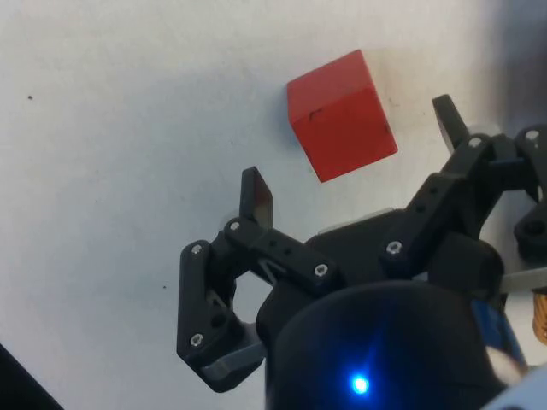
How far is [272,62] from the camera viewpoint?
320mm

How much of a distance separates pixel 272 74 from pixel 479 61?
0.414 feet

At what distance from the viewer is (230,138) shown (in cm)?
35.3

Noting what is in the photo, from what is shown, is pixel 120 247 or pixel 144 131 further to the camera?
pixel 120 247

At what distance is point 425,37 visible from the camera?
0.310 metres

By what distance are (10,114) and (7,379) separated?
0.315m

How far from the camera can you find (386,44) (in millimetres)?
313

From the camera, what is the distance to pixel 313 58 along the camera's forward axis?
1.045ft

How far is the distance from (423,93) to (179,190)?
182 mm

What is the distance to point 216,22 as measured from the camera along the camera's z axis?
30.5 cm

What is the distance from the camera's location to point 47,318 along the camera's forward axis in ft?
1.544

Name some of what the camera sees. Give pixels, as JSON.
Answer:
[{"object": "red block", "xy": [341, 115]}]

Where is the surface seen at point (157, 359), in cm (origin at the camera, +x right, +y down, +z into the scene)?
(-11.4, 14.1, 50.7)

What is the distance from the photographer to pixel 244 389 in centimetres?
53.9

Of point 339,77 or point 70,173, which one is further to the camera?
point 70,173

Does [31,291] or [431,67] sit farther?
[31,291]

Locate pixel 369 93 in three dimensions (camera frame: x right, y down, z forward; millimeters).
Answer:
(45, -58, 248)

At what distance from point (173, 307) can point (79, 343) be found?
4.22 inches
